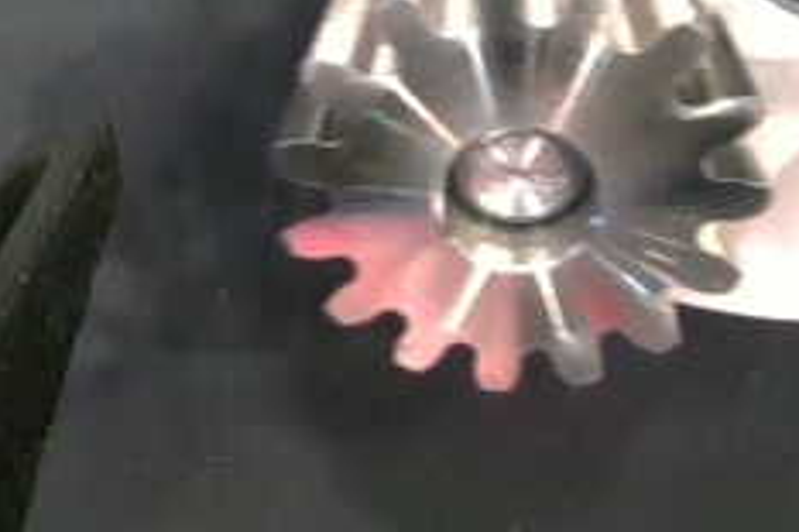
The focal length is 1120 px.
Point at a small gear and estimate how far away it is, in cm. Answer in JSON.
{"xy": [529, 104], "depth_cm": 10.6}
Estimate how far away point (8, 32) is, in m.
0.148
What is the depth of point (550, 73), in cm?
10.5
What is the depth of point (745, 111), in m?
0.105
